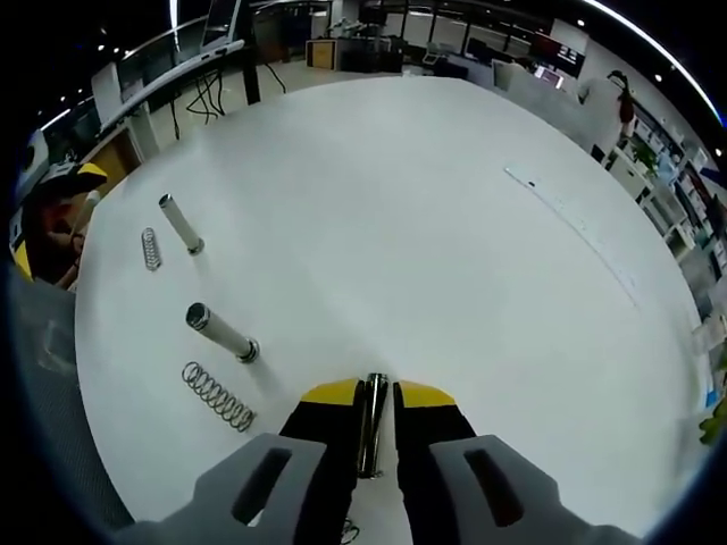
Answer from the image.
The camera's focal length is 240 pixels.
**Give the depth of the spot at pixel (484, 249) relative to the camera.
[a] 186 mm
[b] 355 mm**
[a]

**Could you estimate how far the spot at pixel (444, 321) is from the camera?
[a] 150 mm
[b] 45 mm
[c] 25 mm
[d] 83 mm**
[a]

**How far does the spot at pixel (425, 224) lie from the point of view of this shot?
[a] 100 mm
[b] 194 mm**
[b]

